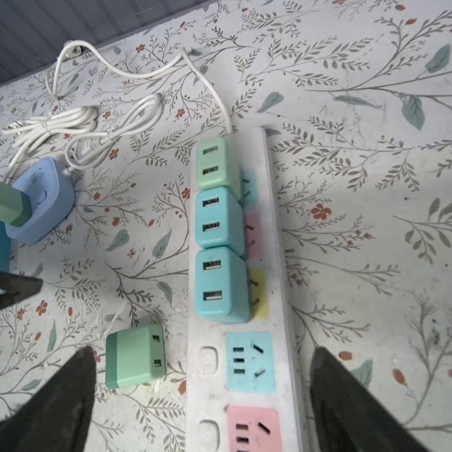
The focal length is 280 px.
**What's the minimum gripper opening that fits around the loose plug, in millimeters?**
Around 50 mm

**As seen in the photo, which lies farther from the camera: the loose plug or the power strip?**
The loose plug

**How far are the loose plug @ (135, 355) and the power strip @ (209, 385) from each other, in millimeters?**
Around 69 mm

